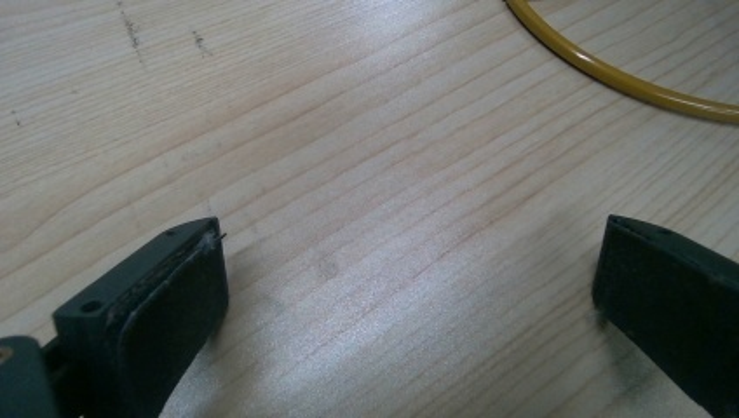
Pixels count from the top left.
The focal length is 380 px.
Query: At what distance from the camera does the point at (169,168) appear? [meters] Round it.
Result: Roughly 0.15 meters.
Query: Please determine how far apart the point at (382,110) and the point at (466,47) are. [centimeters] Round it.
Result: Roughly 5 centimeters.
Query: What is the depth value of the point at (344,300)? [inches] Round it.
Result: Roughly 5 inches.
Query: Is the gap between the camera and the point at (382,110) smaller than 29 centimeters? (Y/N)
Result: Y.
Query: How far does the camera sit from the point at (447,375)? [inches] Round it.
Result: Roughly 5 inches.
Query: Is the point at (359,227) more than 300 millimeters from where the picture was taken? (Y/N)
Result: N.
